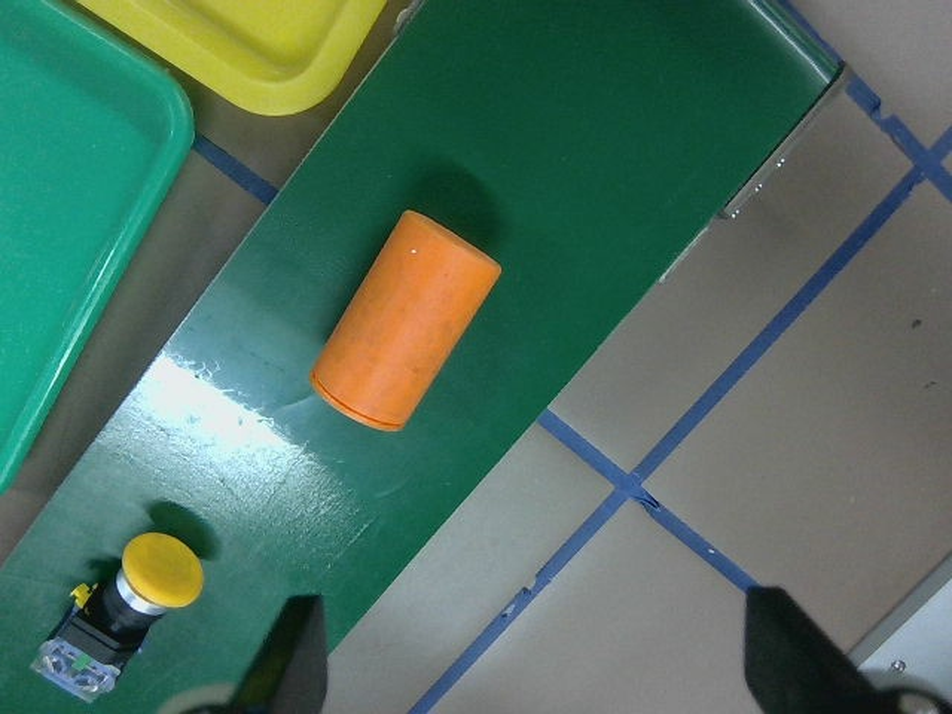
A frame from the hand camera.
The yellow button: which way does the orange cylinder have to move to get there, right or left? Left
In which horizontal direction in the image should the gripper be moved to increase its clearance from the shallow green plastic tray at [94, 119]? Right
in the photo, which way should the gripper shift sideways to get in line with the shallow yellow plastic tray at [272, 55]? Left
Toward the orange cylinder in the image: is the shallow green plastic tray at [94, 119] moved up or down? Down
